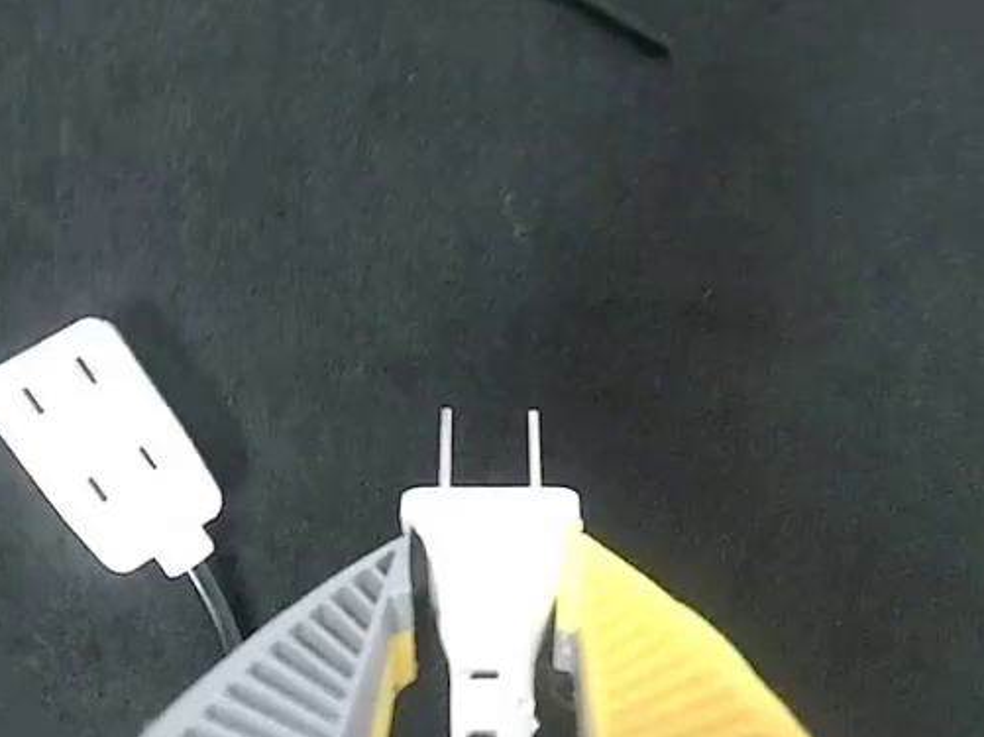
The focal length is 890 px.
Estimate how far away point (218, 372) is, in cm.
21.3
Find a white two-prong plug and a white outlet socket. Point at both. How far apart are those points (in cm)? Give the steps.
White two-prong plug: pixel (488, 519), depth ≈ 12.8 cm
White outlet socket: pixel (97, 468), depth ≈ 19.2 cm
Offset in the image plane ≈ 8.4 cm
Depth offset = 19.2 − 12.8 = 6.4 cm
Total distance = √(offset in the image plane² + depth offset²) = √(8.4² + 6.4²) = 10.6 cm
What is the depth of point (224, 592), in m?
0.217
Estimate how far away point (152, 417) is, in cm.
19.5
